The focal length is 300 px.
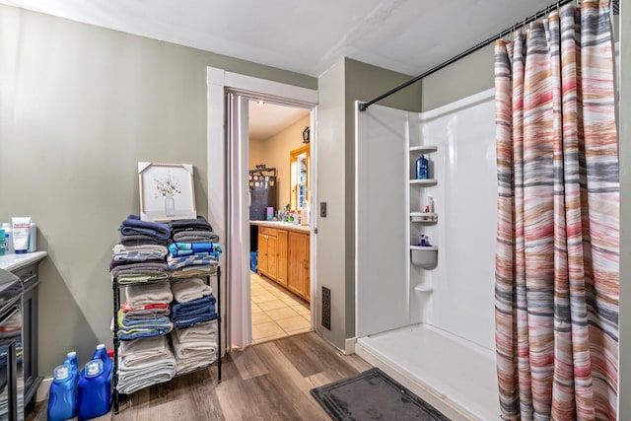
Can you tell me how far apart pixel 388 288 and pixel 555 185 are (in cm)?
163

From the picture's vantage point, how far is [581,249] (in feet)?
3.62

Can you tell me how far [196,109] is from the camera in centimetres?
225

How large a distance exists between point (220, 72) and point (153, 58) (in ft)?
1.49

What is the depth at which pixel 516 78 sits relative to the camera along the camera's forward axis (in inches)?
52.6

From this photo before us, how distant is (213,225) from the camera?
2.29 m

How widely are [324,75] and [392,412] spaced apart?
2535mm

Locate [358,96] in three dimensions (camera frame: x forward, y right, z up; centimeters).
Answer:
(246, 35, 94)

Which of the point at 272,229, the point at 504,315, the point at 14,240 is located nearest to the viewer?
the point at 504,315

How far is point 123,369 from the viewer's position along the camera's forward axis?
1.71m

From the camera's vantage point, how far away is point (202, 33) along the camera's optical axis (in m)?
2.04

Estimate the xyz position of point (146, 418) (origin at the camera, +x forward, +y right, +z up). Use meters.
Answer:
(1.65, -0.93, -1.14)

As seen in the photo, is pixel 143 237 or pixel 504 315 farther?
pixel 143 237

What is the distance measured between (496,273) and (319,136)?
1806 millimetres

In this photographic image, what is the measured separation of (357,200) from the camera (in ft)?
8.04

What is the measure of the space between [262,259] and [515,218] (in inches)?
155

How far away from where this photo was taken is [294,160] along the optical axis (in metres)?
4.85

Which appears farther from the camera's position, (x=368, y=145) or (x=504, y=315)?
(x=368, y=145)

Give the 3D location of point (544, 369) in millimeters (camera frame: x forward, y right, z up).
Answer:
(1214, 927, -642)

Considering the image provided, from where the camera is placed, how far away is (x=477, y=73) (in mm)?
2320

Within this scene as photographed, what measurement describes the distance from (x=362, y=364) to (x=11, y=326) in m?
2.01

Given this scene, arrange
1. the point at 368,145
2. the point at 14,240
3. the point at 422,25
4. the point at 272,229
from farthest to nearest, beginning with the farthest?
the point at 272,229 > the point at 368,145 > the point at 422,25 > the point at 14,240

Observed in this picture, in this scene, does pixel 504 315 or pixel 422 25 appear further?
pixel 422 25
